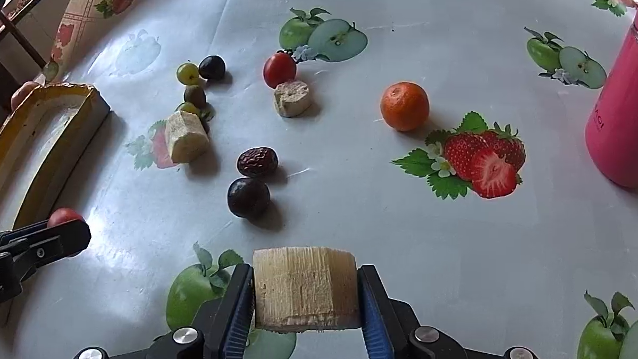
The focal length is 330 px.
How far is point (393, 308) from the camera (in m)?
0.088
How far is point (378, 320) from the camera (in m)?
0.082
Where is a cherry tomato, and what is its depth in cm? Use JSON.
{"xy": [281, 68], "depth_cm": 26.9}
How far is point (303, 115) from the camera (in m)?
0.263
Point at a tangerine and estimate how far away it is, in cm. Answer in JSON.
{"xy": [405, 107], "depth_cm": 21.0}
